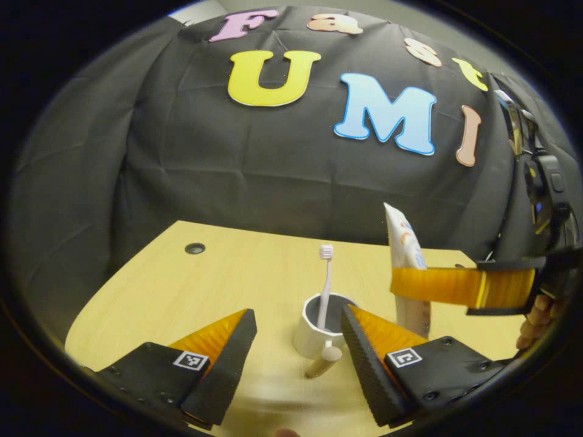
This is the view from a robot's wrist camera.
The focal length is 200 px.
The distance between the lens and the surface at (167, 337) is 0.212 m.
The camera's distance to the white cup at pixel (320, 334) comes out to 0.196 m.
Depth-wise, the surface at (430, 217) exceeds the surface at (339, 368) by 0.483 m.
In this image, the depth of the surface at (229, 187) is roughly 0.606 m.
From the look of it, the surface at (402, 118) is 0.501 m from the camera.
